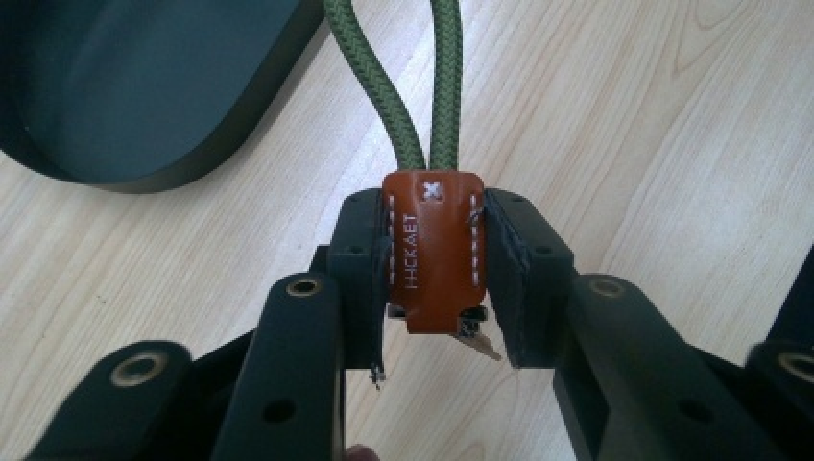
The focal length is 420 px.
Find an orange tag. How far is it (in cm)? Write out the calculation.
Position in the image: (432, 198)
Opposite edges: (433, 171), (433, 333)
Span in pixels = 333 − 171 = 162 px
Physical span ≈ 3.8 cm
Distance = focal length × physical span / span in pixels = 420 × 3.8 / 162 = 9.9 cm
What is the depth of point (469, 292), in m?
0.099
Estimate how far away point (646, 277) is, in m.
0.215
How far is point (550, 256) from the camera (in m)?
0.077
